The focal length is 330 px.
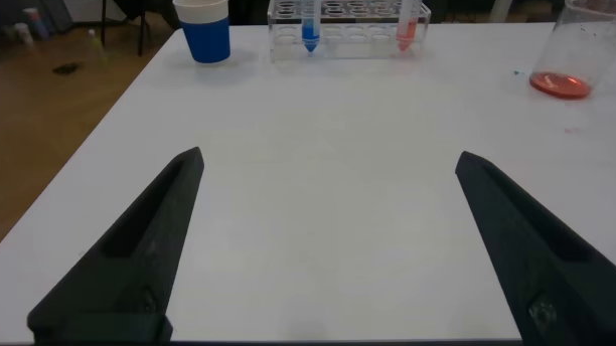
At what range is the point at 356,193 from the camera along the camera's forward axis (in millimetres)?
308

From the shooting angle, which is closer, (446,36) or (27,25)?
(446,36)

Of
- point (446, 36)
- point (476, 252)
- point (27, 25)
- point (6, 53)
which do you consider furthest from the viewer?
point (27, 25)

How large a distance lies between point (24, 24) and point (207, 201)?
318.3cm

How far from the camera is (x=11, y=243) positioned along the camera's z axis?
26.5 cm

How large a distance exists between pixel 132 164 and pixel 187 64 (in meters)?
0.23

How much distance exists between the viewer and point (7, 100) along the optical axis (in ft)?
5.98

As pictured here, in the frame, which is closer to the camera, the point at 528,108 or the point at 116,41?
the point at 528,108

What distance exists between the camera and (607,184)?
31.7 centimetres

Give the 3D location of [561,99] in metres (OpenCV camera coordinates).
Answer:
(0.331, -0.097, 0.428)

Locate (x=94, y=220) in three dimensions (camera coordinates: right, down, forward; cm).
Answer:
(-19.1, 4.3, 28.3)

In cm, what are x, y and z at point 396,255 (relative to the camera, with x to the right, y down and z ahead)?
(7.0, 6.6, 26.0)

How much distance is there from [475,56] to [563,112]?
17.0 centimetres

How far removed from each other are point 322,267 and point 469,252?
0.389 feet

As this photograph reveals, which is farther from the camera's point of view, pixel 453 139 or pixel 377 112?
pixel 377 112

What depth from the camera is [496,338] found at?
215 mm

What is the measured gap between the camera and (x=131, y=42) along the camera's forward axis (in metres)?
2.43

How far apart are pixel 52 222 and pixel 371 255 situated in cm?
27.9

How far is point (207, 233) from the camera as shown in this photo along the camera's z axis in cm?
27.4

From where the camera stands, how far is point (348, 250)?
0.861 ft

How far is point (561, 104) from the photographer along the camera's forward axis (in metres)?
0.42

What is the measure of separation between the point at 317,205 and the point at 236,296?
0.346 ft

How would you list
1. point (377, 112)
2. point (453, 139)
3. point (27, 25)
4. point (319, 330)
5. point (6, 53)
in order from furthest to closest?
point (27, 25) → point (6, 53) → point (377, 112) → point (453, 139) → point (319, 330)
